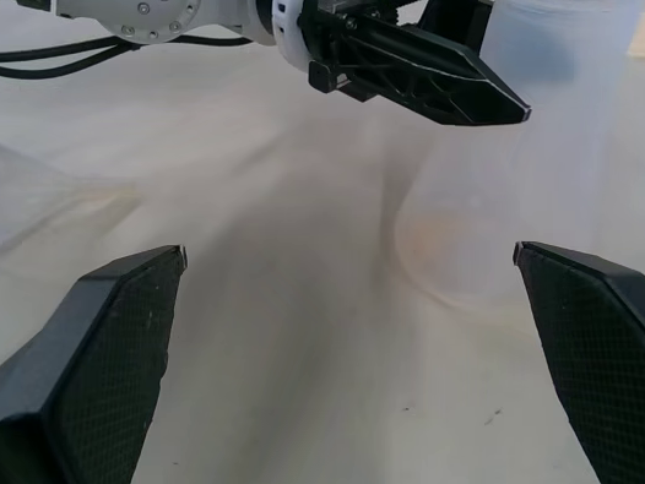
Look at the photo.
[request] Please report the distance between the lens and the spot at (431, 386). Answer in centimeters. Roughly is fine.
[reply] 20 centimeters.
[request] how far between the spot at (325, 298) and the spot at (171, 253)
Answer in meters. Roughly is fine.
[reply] 0.15 meters.
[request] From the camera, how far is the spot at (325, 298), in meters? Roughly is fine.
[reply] 0.24 meters.
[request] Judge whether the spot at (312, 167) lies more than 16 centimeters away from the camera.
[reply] Yes.
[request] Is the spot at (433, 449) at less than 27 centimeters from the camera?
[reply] Yes.
